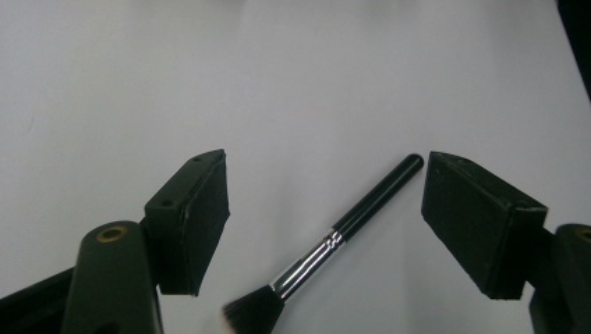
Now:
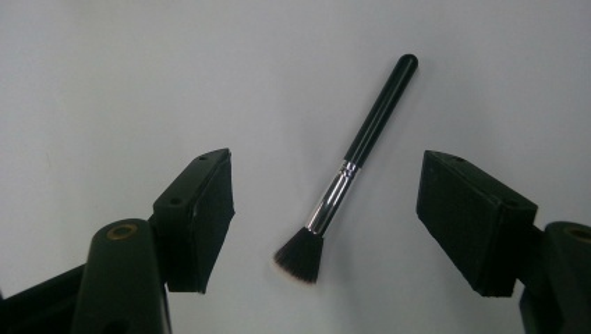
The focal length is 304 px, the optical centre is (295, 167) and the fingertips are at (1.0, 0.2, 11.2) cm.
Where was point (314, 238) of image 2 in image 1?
[275, 301]
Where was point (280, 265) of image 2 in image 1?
[228, 318]
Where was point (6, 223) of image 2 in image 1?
out of view
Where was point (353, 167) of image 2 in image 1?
[338, 238]
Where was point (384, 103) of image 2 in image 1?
[386, 187]
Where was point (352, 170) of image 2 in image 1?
[336, 241]
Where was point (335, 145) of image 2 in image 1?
[325, 211]
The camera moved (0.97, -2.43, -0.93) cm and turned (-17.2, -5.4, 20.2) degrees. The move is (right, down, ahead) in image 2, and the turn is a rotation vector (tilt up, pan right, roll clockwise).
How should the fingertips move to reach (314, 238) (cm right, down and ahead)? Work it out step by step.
Same point in image 1: (275, 301)
Lens distortion: small
With the camera's turn undone = (275, 301) rotated by (17.2, 5.4, -20.2) degrees = (332, 198)
Shift in y = 198 - 238 = -40 px
Pixels from centre = 198 - 167 = 31 px
Depth = (focal length * move down - pixels from centre * move ahead) / shift = (304 * (-2.43) - 31 * (-0.93)) / (-40) = (-738.72 - (-28.83)) / (-40) = -709.89 / (-40) = 17.7 cm
Right of the camera = (x - centre x) * depth / focal length = (314 - 295) * 17.7 / 304 = 1.1 cm
Down from the camera = (y - centre y) * depth / focal length = (238 - 167) * 17.7 / 304 = 4.1 cm
From the fingertips = (right, down, depth) - fingertips = (1.1, 4.1, 17.7) - (1.0, 0.2, 11.2) = (0.1, 3.9, 6.5) cm
Between the fingers? no
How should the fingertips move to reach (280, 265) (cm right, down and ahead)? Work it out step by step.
Same point in image 1: (228, 318)
Lens distortion: small
With the camera's turn undone = (228, 318) rotated by (17.2, 5.4, -20.2) degrees = (297, 224)
Shift in y = 224 - 265 = -41 px
Pixels from centre = 224 - 167 = 57 px
Depth = (focal length * move down - pixels from centre * move ahead) / shift = (304 * (-2.43) - 57 * (-0.93)) / (-41) = (-738.72 - (-53.01)) / (-41) = -685.71 / (-41) = 16.7 cm
Right of the camera = (x - centre x) * depth / focal length = (280 - 295) * 16.7 / 304 = -0.8 cm
Down from the camera = (y - centre y) * depth / focal length = (265 - 167) * 16.7 / 304 = 5.4 cm
From the fingertips = (right, down, depth) - fingertips = (-0.8, 5.4, 16.7) - (1.0, 0.2, 11.2) = (-1.8, 5.2, 5.5) cm
Between the fingers? no
